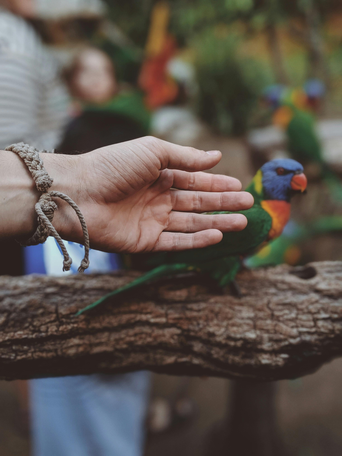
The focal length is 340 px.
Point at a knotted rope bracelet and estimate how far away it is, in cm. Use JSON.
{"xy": [49, 205], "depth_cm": 27.2}
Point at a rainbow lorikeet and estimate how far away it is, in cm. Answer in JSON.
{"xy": [236, 242], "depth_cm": 32.2}
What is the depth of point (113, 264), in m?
0.45
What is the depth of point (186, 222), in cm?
31.9
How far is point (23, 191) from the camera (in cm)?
27.7
